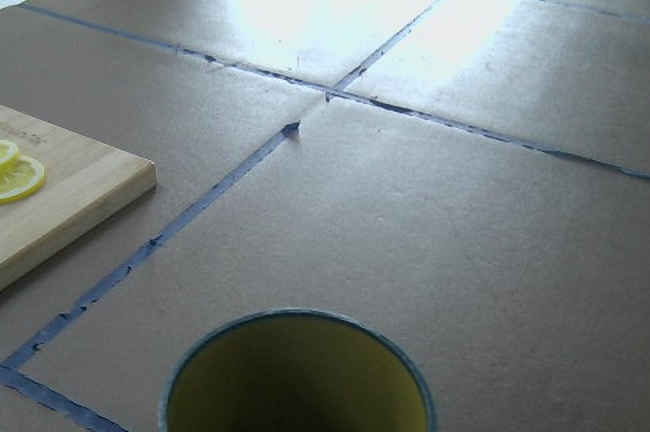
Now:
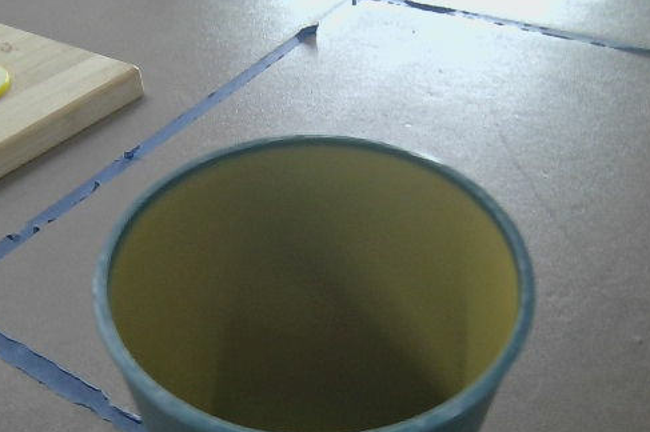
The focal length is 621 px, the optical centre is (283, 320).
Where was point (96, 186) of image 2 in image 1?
[129, 269]
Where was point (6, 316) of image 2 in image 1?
[71, 385]
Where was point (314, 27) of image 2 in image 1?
[296, 124]
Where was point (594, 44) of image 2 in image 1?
[525, 147]
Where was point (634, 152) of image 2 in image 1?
[556, 245]
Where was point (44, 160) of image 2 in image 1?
[80, 245]
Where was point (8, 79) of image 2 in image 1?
[44, 172]
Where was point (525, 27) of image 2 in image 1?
[469, 129]
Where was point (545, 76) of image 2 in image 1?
[486, 175]
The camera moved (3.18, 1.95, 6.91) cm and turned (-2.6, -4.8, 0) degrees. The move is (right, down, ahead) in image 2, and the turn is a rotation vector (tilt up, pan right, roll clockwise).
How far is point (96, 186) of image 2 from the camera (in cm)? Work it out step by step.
Same point in image 1: (129, 269)
Lens distortion: small
Without the rotation = (129, 269) rotated by (2.6, 4.8, 0) degrees = (183, 242)
Parallax in x = 183 - 96 = 87 px
Pixels from centre = 183 - 283 = -100 px
Depth = (focal length × move right - pixels from centre × move ahead) / parallax = (621 × 3.18 - (-100) × 6.91) / 87 = (1974.78 - (-691)) / 87 = 2665.78 / 87 = 30.6 cm
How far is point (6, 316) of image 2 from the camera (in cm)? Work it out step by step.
Same point in image 1: (71, 385)
Lens distortion: small
Without the rotation = (71, 385) rotated by (2.6, 4.8, 0) degrees = (128, 355)
Parallax in x = 128 - 6 = 122 px
Pixels from centre = 128 - 283 = -155 px
Depth = (focal length × move right - pixels from centre × move ahead) / parallax = (621 × 3.18 - (-155) × 6.91) / 122 = (1974.78 - (-1071.05)) / 122 = 3045.83 / 122 = 25.0 cm
